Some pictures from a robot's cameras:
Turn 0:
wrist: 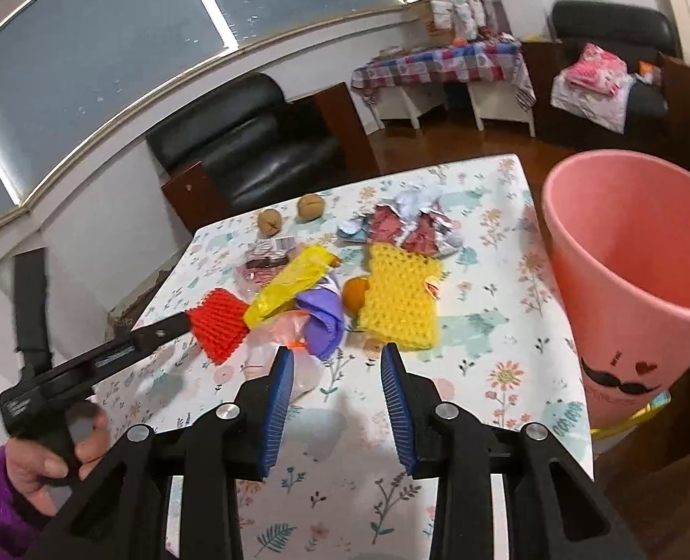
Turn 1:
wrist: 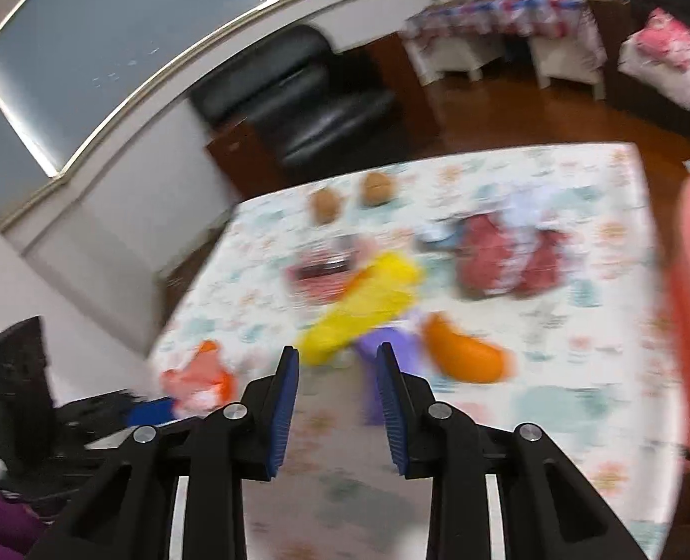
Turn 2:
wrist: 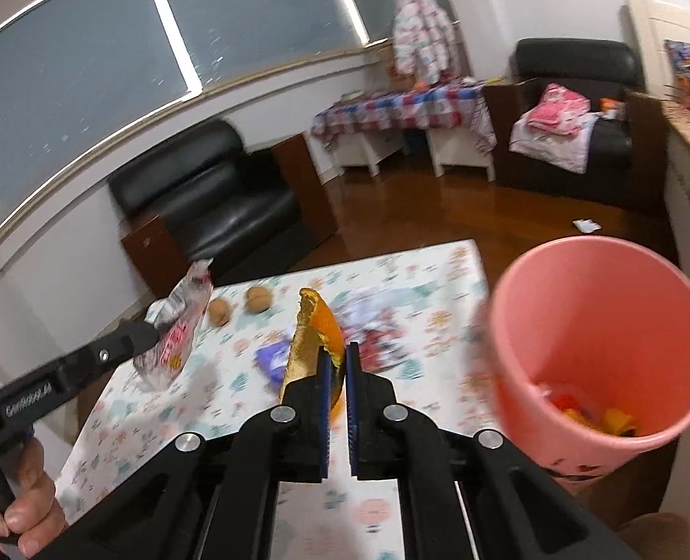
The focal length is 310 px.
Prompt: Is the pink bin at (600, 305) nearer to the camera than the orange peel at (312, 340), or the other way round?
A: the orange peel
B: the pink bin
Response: A

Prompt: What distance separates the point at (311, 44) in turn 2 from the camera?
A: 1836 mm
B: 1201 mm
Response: A

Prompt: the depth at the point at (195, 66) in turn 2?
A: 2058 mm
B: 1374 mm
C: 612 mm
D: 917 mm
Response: B

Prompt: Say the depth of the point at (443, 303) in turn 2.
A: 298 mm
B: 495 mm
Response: A

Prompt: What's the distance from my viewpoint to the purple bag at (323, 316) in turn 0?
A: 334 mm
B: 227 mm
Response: B

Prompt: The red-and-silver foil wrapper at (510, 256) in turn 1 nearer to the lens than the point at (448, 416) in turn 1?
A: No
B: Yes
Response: A

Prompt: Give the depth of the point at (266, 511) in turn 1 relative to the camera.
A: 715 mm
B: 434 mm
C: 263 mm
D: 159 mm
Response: D

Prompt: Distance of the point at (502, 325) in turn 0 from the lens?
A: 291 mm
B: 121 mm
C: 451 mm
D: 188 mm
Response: D

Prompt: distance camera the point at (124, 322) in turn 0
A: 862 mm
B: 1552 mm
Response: B

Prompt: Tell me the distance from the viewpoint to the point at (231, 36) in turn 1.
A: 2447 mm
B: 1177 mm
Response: B

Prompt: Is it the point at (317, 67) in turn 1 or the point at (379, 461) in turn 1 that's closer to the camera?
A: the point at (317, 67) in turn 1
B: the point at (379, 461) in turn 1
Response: B

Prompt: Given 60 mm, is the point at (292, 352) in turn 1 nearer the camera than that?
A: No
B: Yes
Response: A

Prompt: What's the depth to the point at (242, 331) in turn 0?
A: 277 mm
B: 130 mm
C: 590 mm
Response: A

